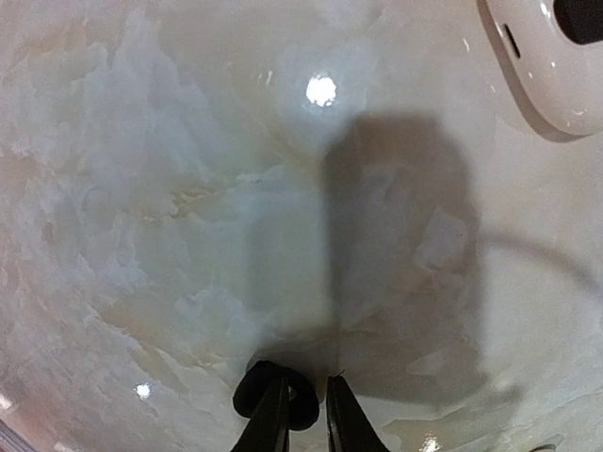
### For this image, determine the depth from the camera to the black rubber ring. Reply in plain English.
The black rubber ring has a depth from the camera of 9.3 centimeters.

